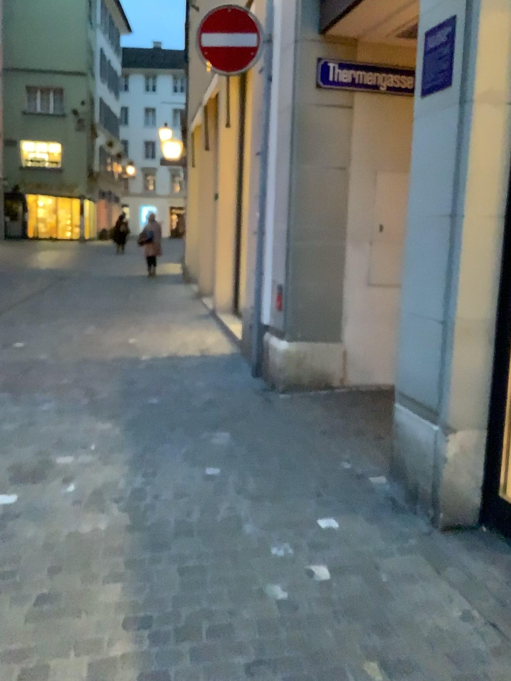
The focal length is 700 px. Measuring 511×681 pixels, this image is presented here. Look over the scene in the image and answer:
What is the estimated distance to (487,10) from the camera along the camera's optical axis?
264 centimetres

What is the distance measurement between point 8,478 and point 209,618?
163 cm

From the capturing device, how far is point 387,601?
7.87 feet

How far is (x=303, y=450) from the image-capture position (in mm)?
4000

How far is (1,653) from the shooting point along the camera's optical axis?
2.10 m

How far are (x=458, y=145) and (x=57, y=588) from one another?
228 centimetres

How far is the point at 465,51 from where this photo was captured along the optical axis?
2722 mm

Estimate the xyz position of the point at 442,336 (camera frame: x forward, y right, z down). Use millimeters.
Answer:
(2986, 805, -17)

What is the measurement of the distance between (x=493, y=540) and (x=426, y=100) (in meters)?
1.88

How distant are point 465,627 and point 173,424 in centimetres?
252

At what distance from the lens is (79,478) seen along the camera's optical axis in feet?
11.5

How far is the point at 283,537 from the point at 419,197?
5.15 feet

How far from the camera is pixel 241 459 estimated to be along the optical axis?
12.5 feet

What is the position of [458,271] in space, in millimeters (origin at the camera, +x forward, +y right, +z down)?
(2812, 826, -279)

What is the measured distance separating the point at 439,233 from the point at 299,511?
1.38 meters

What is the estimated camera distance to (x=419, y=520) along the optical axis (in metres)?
3.06

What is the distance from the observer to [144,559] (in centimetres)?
267

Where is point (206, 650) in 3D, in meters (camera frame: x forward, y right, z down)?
(2.12, -0.15, 0.93)
